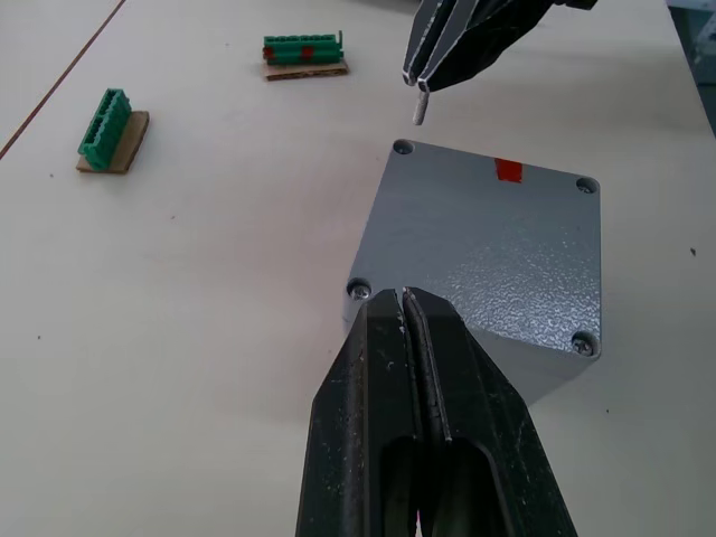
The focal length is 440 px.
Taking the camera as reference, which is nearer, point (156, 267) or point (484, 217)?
point (484, 217)

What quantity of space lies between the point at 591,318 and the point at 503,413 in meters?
0.08

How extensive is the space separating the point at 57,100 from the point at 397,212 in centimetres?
23.0

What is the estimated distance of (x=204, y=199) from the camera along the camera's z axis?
217mm

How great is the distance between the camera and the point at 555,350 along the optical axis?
0.12 metres

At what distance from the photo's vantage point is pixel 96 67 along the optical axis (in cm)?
26.8

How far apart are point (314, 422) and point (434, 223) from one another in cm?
9.3

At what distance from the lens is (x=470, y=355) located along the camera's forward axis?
7.0 centimetres

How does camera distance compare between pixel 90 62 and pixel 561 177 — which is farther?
pixel 90 62

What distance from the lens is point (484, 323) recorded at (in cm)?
12.4

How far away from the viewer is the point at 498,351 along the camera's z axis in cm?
13.0

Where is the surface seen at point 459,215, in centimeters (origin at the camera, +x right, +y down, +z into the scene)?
(3.3, -1.7, 14.6)

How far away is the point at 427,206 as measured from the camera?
147 millimetres

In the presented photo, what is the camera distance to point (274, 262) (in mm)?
199

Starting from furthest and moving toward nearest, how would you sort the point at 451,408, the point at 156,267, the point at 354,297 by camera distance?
the point at 156,267, the point at 354,297, the point at 451,408

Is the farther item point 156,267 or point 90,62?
point 90,62

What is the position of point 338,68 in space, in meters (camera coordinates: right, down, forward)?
(-0.013, -0.121, 0.269)

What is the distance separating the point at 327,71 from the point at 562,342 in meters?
0.22

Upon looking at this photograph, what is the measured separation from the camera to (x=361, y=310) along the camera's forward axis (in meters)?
0.08

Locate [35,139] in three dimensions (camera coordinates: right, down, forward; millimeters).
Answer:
(-176, -69, 234)

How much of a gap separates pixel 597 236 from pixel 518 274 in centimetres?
3.4

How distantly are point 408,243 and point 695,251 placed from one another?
0.564 feet

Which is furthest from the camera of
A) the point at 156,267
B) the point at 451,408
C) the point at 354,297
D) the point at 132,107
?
the point at 132,107
